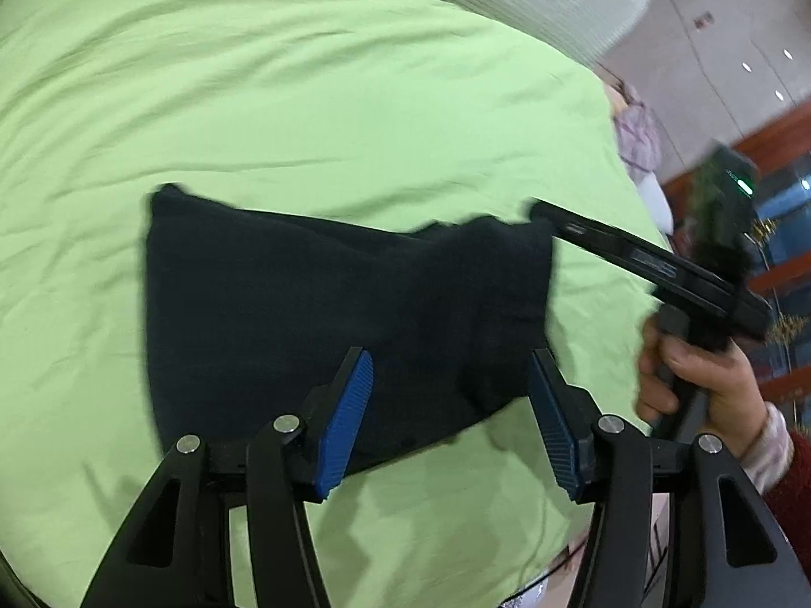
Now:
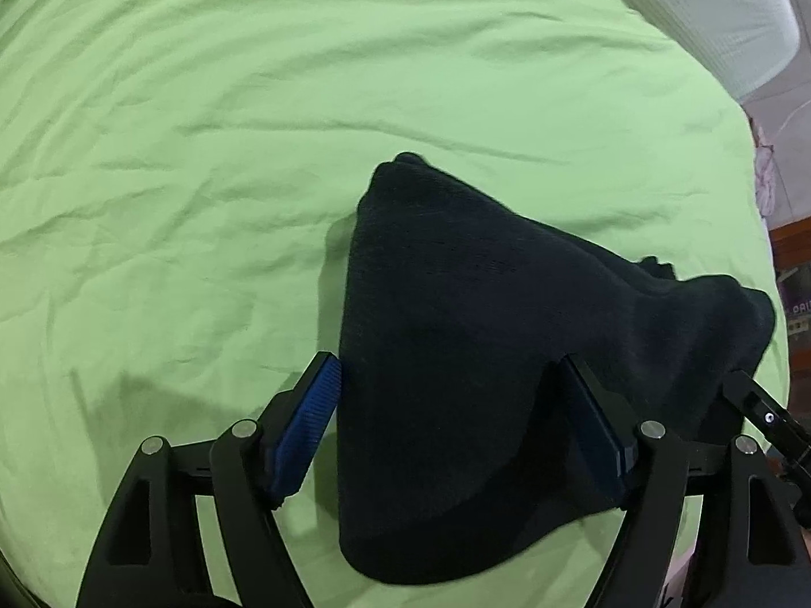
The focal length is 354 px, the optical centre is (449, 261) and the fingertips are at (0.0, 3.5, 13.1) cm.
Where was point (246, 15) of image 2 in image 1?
[84, 99]
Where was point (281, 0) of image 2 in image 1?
[108, 81]
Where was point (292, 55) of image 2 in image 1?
[113, 126]
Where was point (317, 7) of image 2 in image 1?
[133, 81]
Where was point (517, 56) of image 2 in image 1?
[301, 76]
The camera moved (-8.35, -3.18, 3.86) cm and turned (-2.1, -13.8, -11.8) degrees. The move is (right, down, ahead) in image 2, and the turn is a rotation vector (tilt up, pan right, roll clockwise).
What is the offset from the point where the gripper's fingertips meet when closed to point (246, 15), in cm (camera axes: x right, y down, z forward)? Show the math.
Same point in image 1: (84, 99)
Lens distortion: too large to triangulate
Depth: about 13.8 cm
Right of the camera: about -11.4 cm
Down from the camera: about -13.9 cm
From the fingertips = (right, down, depth) - fingertips = (-11.4, -13.9, 13.8) - (0.0, 3.5, 13.1) = (-11.4, -17.4, 0.7) cm
Between the fingers? no
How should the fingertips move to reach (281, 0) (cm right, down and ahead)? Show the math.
Same point in image 1: (108, 81)
Lens distortion: too large to triangulate
Depth: about 14.8 cm
Right of the camera: about -9.8 cm
Down from the camera: about -15.4 cm
From the fingertips = (right, down, depth) - fingertips = (-9.8, -15.4, 14.8) - (0.0, 3.5, 13.1) = (-9.8, -18.9, 1.7) cm
Between the fingers? no
